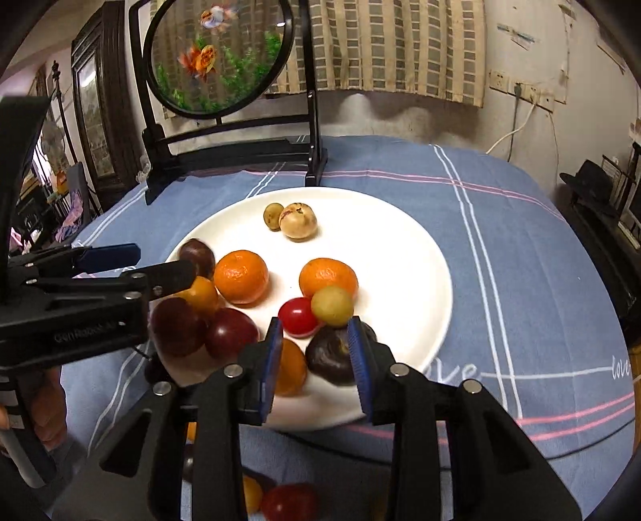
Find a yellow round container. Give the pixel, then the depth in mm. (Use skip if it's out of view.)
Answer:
skip
Could you tell me how far apart the surface at (x=378, y=186) and the surface at (x=222, y=98) really are?
Answer:
Roughly 296 millimetres
From the camera, how far is the surface at (x=119, y=295)?
Answer:
Roughly 71 millimetres
Distance between the surface at (x=148, y=190) and the white plate at (x=421, y=281) please
(Use skip if it's out of view.)
Answer:
Roughly 496 millimetres
